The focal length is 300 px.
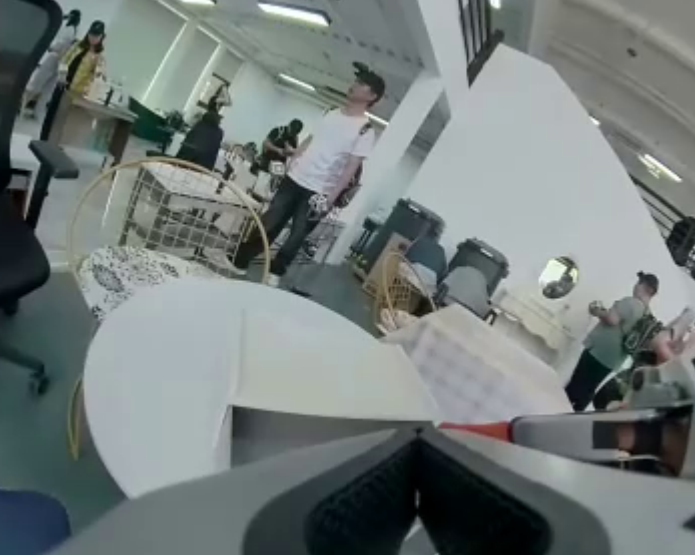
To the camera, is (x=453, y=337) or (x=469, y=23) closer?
(x=453, y=337)

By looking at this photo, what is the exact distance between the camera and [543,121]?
10.046 feet

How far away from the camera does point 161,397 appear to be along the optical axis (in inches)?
11.55

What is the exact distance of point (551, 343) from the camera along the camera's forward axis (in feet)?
9.677

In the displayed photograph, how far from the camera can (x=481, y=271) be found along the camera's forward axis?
289.7 centimetres

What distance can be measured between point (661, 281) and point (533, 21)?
4.734 meters

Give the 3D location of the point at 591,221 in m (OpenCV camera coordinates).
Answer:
(2.903, -0.716, 2.871)

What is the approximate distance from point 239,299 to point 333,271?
2.755 metres

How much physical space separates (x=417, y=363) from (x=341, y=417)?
0.718m

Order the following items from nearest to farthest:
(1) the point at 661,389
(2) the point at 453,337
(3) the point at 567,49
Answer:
1. (1) the point at 661,389
2. (2) the point at 453,337
3. (3) the point at 567,49

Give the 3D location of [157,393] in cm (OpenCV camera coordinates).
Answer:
(-20.4, 11.8, 29.5)

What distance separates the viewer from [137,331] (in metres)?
0.357

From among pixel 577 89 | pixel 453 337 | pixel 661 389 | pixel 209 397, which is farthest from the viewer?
pixel 577 89

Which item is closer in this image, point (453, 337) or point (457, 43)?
point (453, 337)

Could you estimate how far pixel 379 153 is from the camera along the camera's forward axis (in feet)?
10.197

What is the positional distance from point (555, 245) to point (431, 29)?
8.914ft

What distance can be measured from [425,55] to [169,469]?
10.986ft

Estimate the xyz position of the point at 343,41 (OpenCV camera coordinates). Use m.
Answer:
(-0.197, -3.292, 3.681)

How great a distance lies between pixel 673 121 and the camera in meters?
3.707

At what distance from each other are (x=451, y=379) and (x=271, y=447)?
0.750m

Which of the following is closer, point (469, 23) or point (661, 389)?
point (661, 389)

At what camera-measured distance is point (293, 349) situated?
0.348 metres

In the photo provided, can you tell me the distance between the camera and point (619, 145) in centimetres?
544.1
